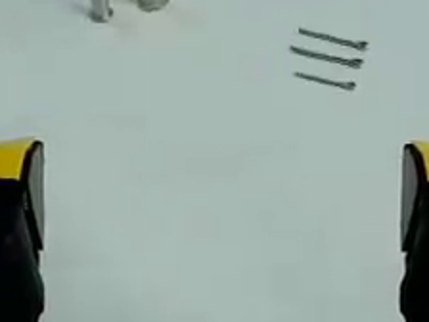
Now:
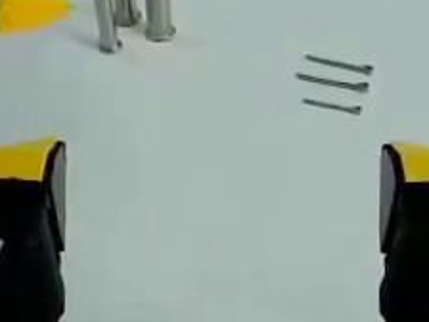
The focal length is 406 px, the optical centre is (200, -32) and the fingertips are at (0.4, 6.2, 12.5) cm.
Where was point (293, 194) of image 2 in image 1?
[285, 170]
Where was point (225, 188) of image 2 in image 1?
[216, 163]
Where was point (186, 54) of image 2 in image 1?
[179, 24]
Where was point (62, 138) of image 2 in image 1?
[40, 137]
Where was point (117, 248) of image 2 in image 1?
[109, 227]
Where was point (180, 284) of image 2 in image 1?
[173, 266]
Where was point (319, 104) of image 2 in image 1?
[311, 78]
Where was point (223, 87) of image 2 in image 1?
[215, 58]
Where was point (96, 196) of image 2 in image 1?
[89, 173]
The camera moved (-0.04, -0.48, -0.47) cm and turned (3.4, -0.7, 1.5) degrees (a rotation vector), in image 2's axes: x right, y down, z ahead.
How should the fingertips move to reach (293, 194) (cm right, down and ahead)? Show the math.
Same point in image 1: (285, 170)
Lens distortion: too large to triangulate
Estimated depth ~ 18.4 cm
Right of the camera ~ 4.9 cm
Down from the camera ~ 11.8 cm
From the fingertips = (right, down, depth) - fingertips = (4.9, 11.8, 18.4) - (0.4, 6.2, 12.5) = (4.5, 5.6, 5.9) cm
Would closing now pinch that exact spot? no
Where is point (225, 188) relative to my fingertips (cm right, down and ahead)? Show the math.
Same point in image 1: (216, 163)
Lens distortion: too large to triangulate
Estimated depth ~ 19.1 cm
Right of the camera ~ 1.3 cm
Down from the camera ~ 11.6 cm
From the fingertips = (right, down, depth) - fingertips = (1.3, 11.6, 19.1) - (0.4, 6.2, 12.5) = (0.9, 5.4, 6.6) cm
Would closing now pinch that exact spot? no
